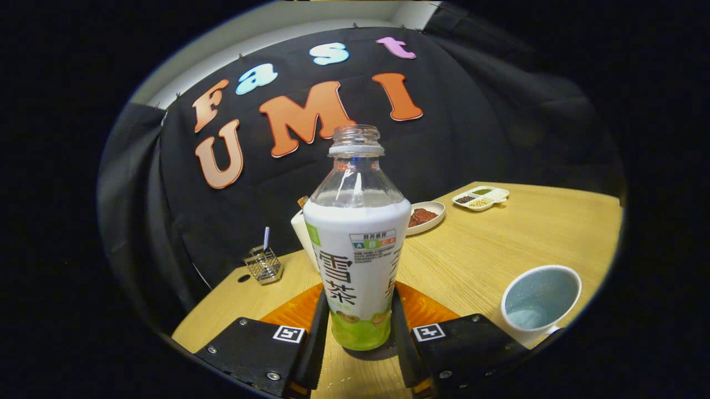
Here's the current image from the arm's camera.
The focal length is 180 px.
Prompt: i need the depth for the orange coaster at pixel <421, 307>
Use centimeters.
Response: Roughly 10 cm from the viewpoint.

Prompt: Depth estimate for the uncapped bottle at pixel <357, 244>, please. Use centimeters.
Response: The uncapped bottle at pixel <357, 244> sits about 8 cm away.

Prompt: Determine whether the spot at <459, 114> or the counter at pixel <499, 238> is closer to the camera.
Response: The nearer one is the counter at pixel <499, 238>.

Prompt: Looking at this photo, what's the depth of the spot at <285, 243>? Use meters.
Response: It's about 0.67 m away.

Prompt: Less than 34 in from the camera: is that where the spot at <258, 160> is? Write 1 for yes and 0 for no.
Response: 1

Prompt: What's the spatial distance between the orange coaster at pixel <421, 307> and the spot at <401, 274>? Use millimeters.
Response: Somewhere around 182 mm.

